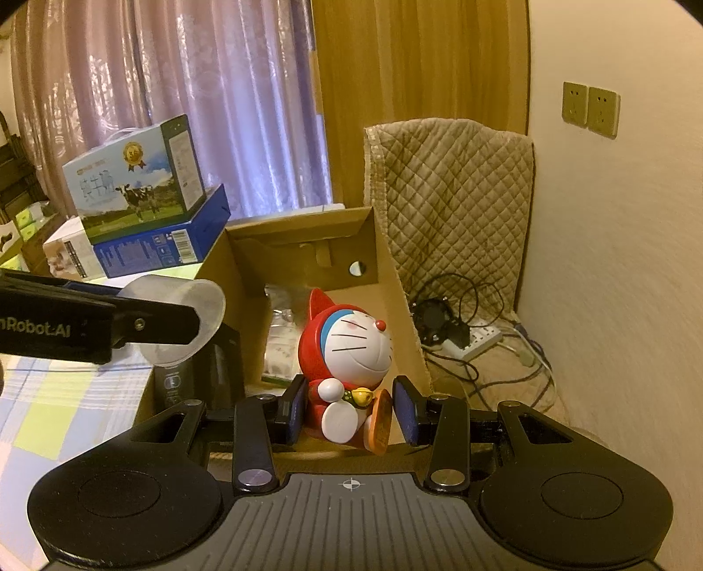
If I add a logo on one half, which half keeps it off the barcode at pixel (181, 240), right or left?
Right
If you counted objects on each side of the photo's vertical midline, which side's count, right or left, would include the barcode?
Left
